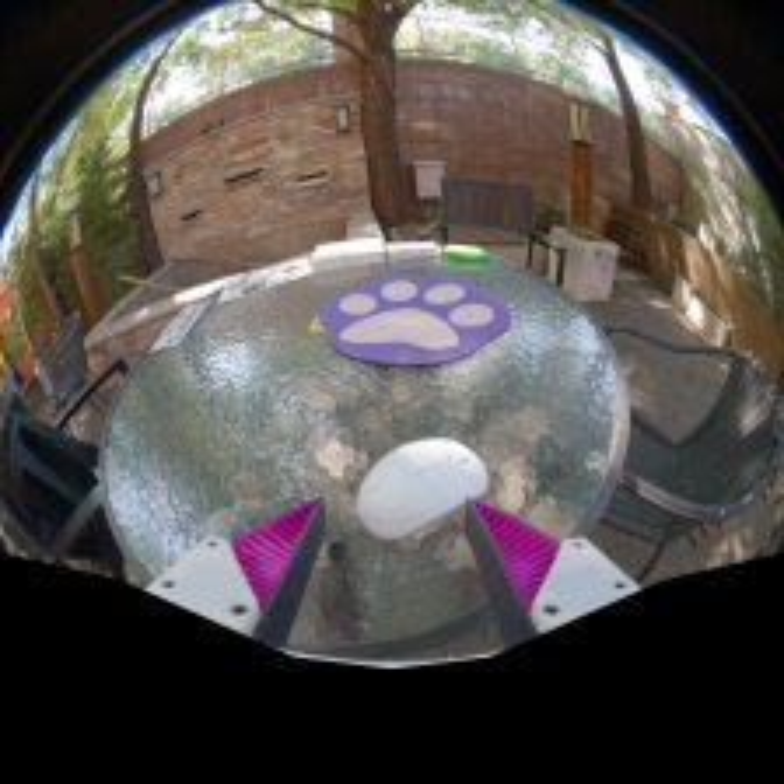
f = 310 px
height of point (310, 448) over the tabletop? Its height is 0.0 centimetres.
